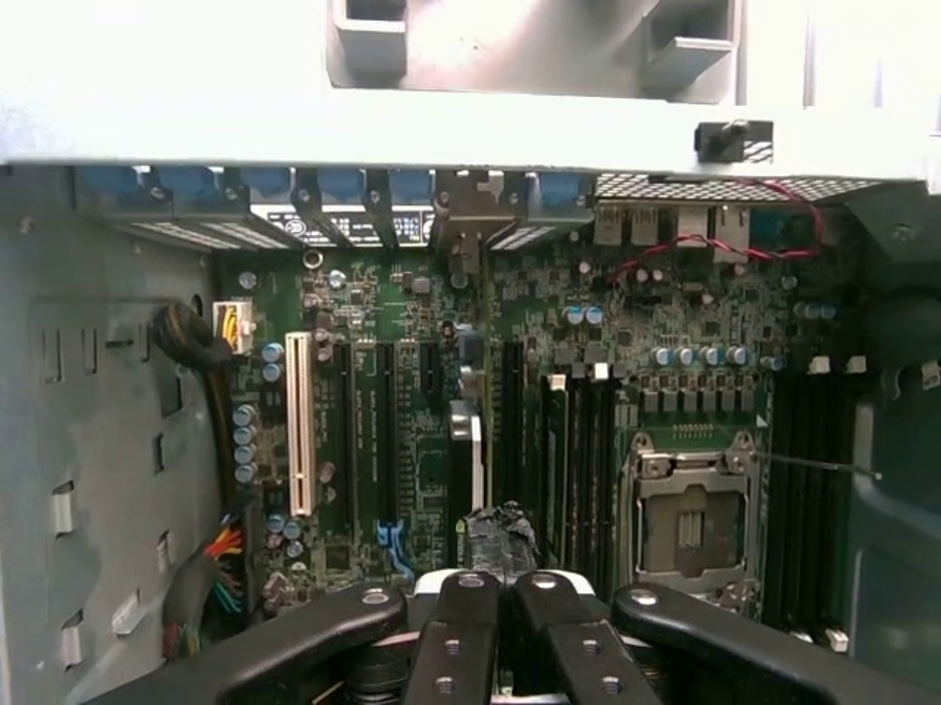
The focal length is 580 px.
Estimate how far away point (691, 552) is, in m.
0.30
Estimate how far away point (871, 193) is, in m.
0.23
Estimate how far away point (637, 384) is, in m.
0.29
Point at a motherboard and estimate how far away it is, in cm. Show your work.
Position in the image: (553, 381)
Opposite edges: (232, 412), (772, 414)
Apparent size = √((772 − 232)² + (414 − 412)²) = 540 px
Physical size ≈ 27.2 cm
Depth = focal length × physical size ÷ apparent size = 580 × 27.2 ÷ 540 = 29.2 cm
